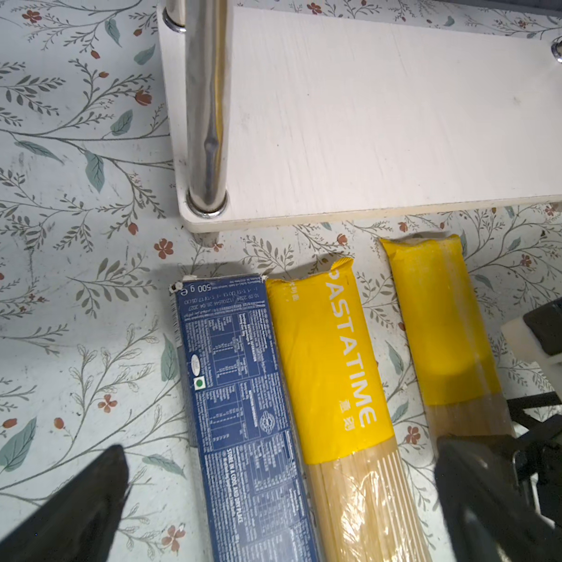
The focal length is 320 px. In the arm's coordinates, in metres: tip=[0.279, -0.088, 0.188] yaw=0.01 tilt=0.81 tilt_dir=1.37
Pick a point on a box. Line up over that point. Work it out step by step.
Box: at (236, 389)
Spot straight below the gripper: (235, 422)
Error right in the picture ≈ -0.001 m
Error up in the picture ≈ 0.022 m
Picture right, in the arm's axes = (cos(yaw), sin(yaw)) = (cos(0.01), sin(0.01)) = (1.000, 0.010)
Picture up, in the arm's axes = (-sin(yaw), cos(yaw)) = (-0.010, 1.000)
Move = error right · picture right + error up · picture up = -0.001 · (1.000, 0.010) + 0.022 · (-0.010, 1.000) = (-0.001, 0.022) m
Target = tip + move = (0.279, -0.088) + (-0.001, 0.022) = (0.278, -0.066) m
Length of the move = √((-0.001)² + 0.022²) = 0.022 m
Lined up before moving (within 0.02 m)? 0.022 ≥ 0.02, so no
